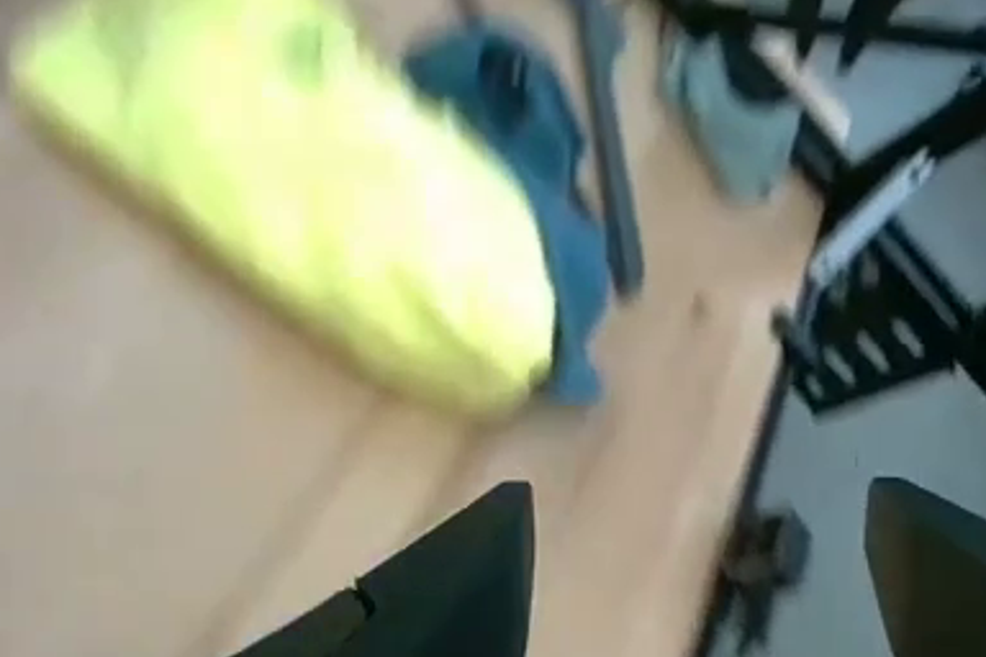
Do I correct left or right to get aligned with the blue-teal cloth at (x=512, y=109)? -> left
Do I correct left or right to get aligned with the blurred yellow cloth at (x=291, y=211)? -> left
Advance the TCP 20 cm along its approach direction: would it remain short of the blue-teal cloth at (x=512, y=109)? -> yes
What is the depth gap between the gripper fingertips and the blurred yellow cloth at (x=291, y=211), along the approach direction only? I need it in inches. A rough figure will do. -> 11 in
